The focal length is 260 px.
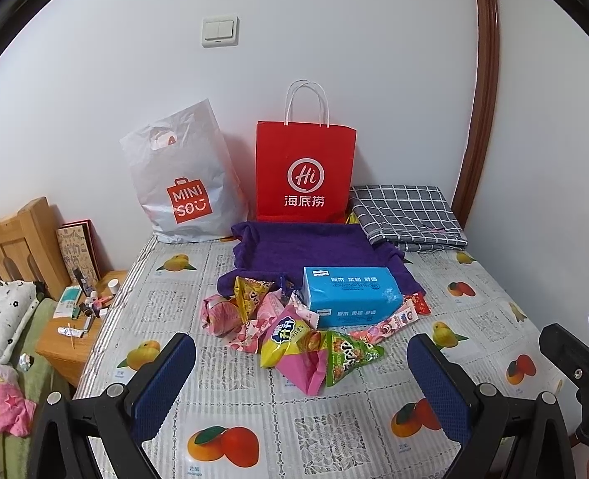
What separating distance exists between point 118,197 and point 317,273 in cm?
64.4

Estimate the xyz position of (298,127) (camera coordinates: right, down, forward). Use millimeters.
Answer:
(7, -247, 523)

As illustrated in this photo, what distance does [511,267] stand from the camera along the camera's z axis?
579mm

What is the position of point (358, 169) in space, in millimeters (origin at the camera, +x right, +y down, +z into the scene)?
(184, -207, 711)

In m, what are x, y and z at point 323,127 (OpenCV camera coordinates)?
(0.061, -0.251, 0.529)

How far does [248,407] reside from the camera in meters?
0.259

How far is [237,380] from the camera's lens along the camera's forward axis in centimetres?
29.1

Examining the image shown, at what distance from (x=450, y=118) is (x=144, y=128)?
33.05 inches

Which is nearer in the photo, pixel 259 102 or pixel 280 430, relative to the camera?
pixel 280 430

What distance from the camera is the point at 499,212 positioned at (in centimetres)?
62.2

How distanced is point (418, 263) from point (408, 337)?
24.7 cm

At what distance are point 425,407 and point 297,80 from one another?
2.347 ft

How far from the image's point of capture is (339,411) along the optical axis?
25.9 cm

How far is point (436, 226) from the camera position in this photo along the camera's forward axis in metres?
0.657

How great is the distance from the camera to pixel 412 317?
372 mm

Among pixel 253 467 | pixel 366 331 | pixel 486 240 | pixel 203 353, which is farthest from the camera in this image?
pixel 486 240

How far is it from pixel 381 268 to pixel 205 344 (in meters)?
0.321

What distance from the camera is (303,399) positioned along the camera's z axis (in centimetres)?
27.3

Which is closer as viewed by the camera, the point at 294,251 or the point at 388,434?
the point at 388,434

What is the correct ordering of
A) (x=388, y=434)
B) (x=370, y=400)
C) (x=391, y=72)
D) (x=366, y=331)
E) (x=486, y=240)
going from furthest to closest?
(x=486, y=240)
(x=391, y=72)
(x=366, y=331)
(x=370, y=400)
(x=388, y=434)

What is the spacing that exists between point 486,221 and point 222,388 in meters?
0.884

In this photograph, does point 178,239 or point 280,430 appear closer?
point 280,430

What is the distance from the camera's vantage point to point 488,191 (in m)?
0.661
